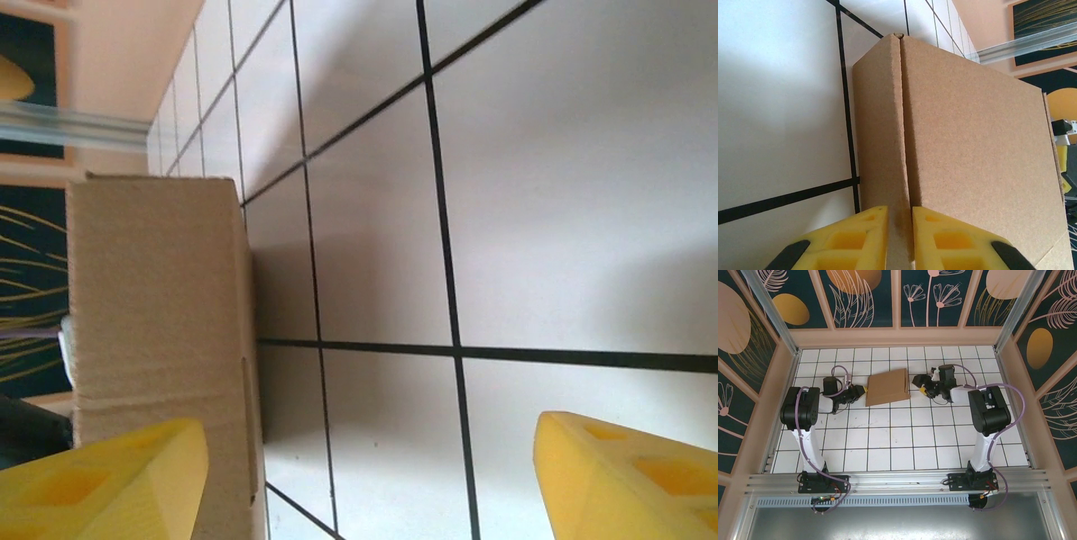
The straight-line distance between the point at (x=445, y=446) and the box near (x=157, y=304) is 110 millimetres.
The distance between the lens and the point at (x=334, y=209) is 221 millimetres.
The camera sees the box near (x=157, y=304) at a depth of 122 millimetres.
The point at (x=618, y=317) has a depth from the camera of 109 millimetres.
